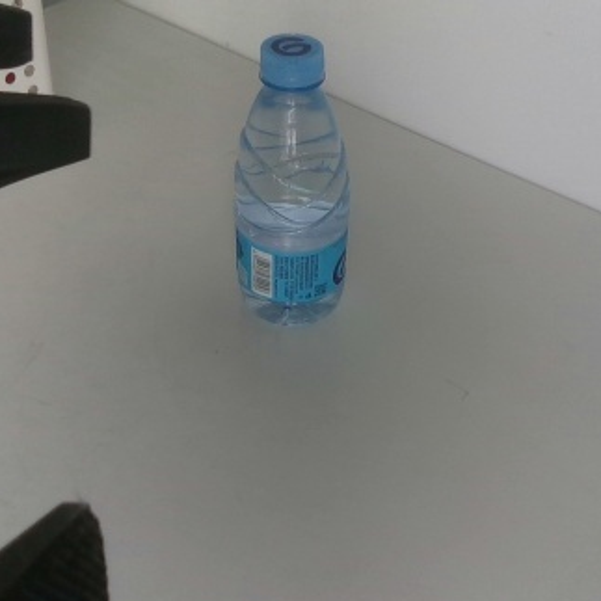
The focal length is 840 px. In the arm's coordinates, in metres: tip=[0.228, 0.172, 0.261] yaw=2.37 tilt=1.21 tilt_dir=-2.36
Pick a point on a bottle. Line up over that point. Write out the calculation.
Bottle: at (289, 173)
Where the gripper would land: below the picture
Gap right in the picture ~ -0.020 m
Gap up in the picture ~ 0.326 m
Picture right, in the arm's axes = (cos(yaw), sin(yaw)) = (cos(2.37), sin(2.37)) = (-0.717, 0.697)
Picture up, in the arm's axes = (-sin(yaw), cos(yaw)) = (-0.697, -0.717)
Move = gap right * picture right + gap up * picture up = -0.020 * (-0.717, 0.697) + 0.326 * (-0.697, -0.717) = (-0.213, -0.248) m
Goal = tip + move = (0.228, 0.172) + (-0.213, -0.248) = (0.015, -0.076) m
Distance to move = sqrt((-0.213)**2 + (-0.248)**2) = 0.327 m
Lined up before the move (within 0.02 m)? 0.327 >= 0.02, so no
